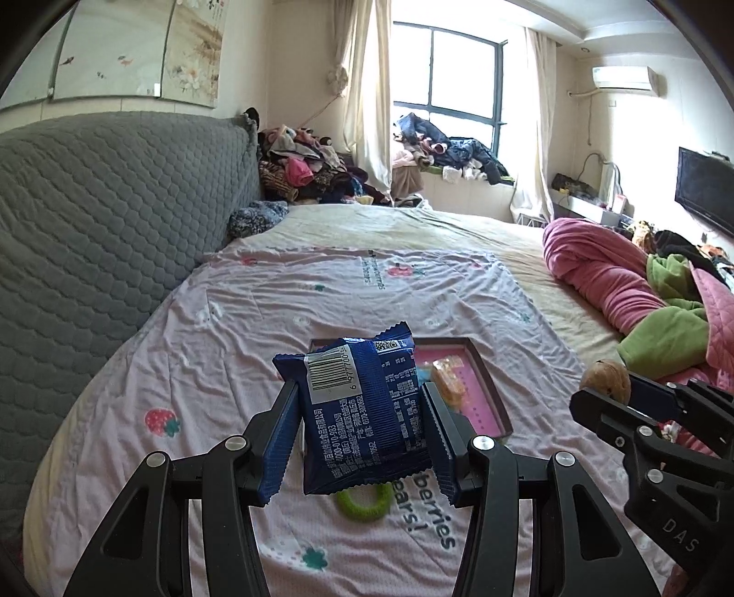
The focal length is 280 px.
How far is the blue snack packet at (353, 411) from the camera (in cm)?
11.9
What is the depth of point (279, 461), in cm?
8.2
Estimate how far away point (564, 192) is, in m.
2.25
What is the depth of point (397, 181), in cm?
244.8
